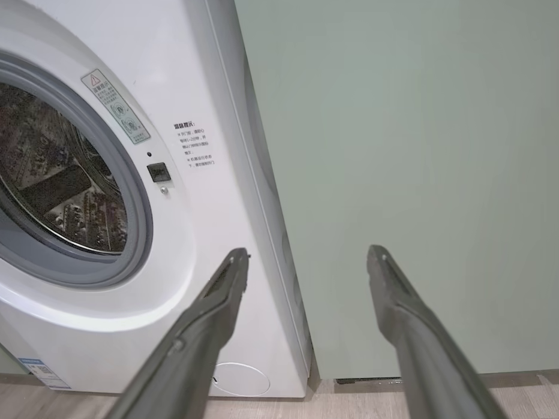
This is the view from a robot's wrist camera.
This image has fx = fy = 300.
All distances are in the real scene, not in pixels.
The distance separating the point at [448, 172] and the point at [432, 65] is roughly 0.109 m.
In the comparison between the point at [432, 65] and the point at [362, 364], the closer to the camera is the point at [432, 65].
Weighing the point at [223, 313] against the point at [36, 87] for camera distance, the nearer is the point at [223, 313].
Along the camera's viewing axis, the point at [248, 35] is 0.258 m out.
The estimated depth of the point at [249, 220] from the camera is 0.353 m.
The distance from the camera to the point at [448, 172] comes out to 0.291 m.
